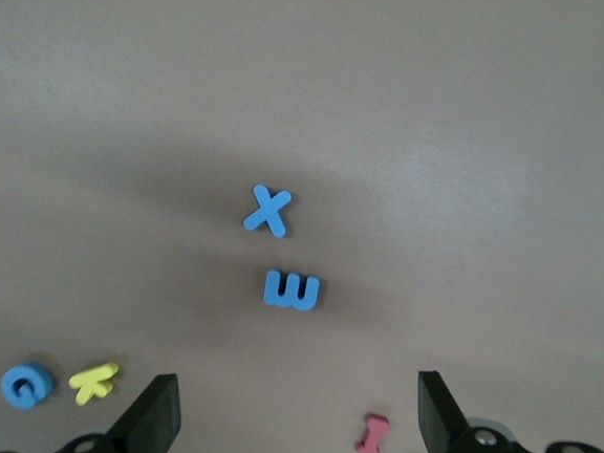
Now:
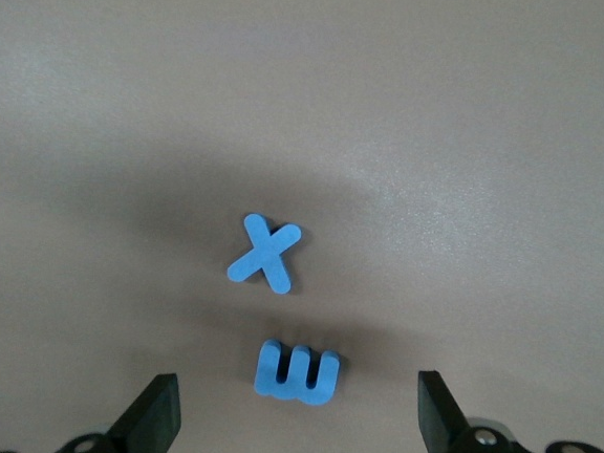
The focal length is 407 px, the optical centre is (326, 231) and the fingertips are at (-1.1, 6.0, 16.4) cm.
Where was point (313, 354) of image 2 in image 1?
[302, 277]
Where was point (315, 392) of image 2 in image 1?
[303, 301]
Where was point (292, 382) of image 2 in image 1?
[288, 295]
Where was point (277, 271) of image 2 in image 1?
[276, 221]
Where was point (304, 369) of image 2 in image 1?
[296, 287]
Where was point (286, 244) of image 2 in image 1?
[281, 204]
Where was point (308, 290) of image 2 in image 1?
[298, 235]
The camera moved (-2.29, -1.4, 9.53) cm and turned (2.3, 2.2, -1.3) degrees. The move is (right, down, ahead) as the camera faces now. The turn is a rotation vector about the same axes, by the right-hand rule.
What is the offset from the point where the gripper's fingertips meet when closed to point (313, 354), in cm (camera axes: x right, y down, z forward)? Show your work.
Match in image 1: (302, 277)
Lens distortion: small
Without the rotation = (302, 277) rotated by (-2.3, -2.2, 1.3) degrees = (285, 293)
Disparity in y = 293 - 354 = -61 px
Pixels from centre = 293 - 231 = 62 px
Depth = (focal length * move down - pixels from centre * move ahead) / disparity = (407 * (-1.4) - 62 * 9.53) / (-61) = (-569.8 - 590.86) / (-61) = -1160.66 / (-61) = 19.0 cm
Right of the camera = (x - centre x) * depth / focal length = (313 - 326) * 19.0 / 407 = -0.6 cm
Down from the camera = (y - centre y) * depth / focal length = (354 - 231) * 19.0 / 407 = 5.7 cm
Offset = (right, down, depth) - fingertips = (-0.6, 5.7, 19.0) - (-1.1, 6.0, 16.4) = (0.5, -0.3, 2.6) cm
Would closing now pinch that exact spot? no
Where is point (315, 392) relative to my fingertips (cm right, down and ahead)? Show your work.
Match in image 1: (303, 301)
Lens distortion: small
Without the rotation = (303, 301) rotated by (-2.3, -2.2, 1.3) degrees = (285, 317)
Disparity in y = 317 - 392 = -75 px
Pixels from centre = 317 - 231 = 86 px
Depth = (focal length * move down - pixels from centre * move ahead) / disparity = (407 * (-1.4) - 86 * 9.53) / (-75) = (-569.8 - 819.58) / (-75) = -1389.38 / (-75) = 18.5 cm
Right of the camera = (x - centre x) * depth / focal length = (315 - 326) * 18.5 / 407 = -0.5 cm
Down from the camera = (y - centre y) * depth / focal length = (392 - 231) * 18.5 / 407 = 7.3 cm
Offset = (right, down, depth) - fingertips = (-0.5, 7.3, 18.5) - (-1.1, 6.0, 16.4) = (0.6, 1.3, 2.1) cm
Would closing now pinch that exact spot? no
